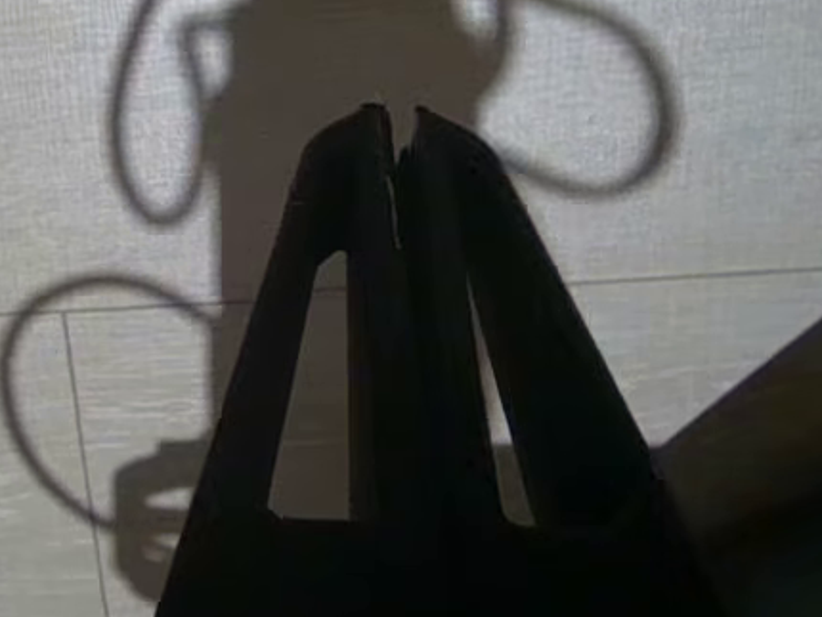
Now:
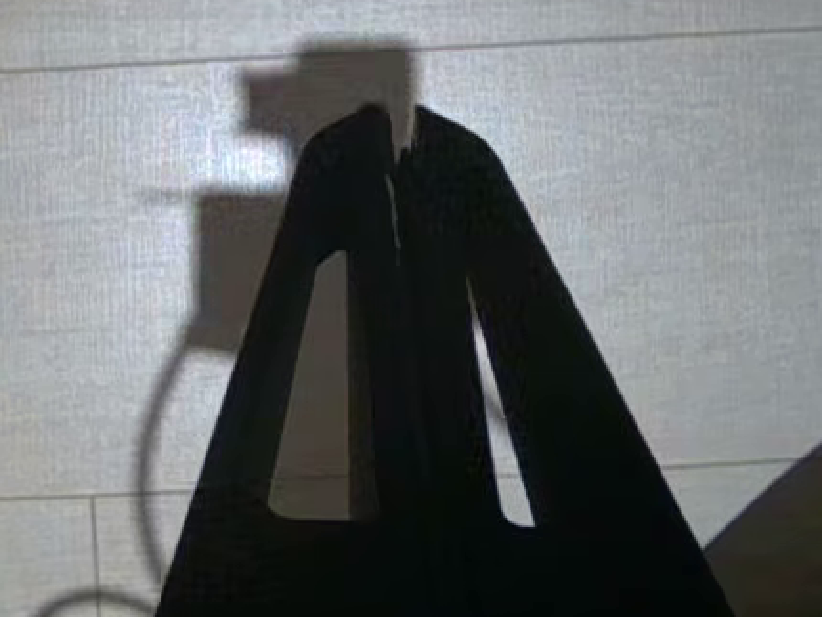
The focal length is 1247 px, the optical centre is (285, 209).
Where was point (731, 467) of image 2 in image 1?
[809, 273]
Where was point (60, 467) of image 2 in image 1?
[23, 281]
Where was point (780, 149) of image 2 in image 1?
out of view
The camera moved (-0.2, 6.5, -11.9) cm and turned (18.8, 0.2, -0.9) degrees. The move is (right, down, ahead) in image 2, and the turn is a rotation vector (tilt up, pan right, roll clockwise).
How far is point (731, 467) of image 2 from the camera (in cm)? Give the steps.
Same point in image 1: (809, 273)
Lens distortion: small
Corrected for the turn = (809, 273) rotated by (-18.8, -0.2, 0.9) degrees = (839, 715)
Parallax in y = 715 - 467 = 248 px
Pixels from centre = 715 - 209 = 506 px
Depth = (focal length * move down - pixels from centre * move ahead) / parallax = (1247 * 6.5 - 506 * (-11.9)) / 248 = (8105.5 - (-6021.4)) / 248 = 14126.9 / 248 = 57.0 cm
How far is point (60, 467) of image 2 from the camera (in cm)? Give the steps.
Same point in image 1: (23, 281)
Lens distortion: small
Corrected for the turn = (23, 281) rotated by (-18.8, -0.2, 0.9) degrees = (-7, 711)
Parallax in y = 711 - 467 = 244 px
Pixels from centre = 711 - 209 = 502 px
Depth = (focal length * move down - pixels from centre * move ahead) / parallax = (1247 * 6.5 - 502 * (-11.9)) / 244 = (8105.5 - (-5973.8)) / 244 = 14079.3 / 244 = 57.7 cm
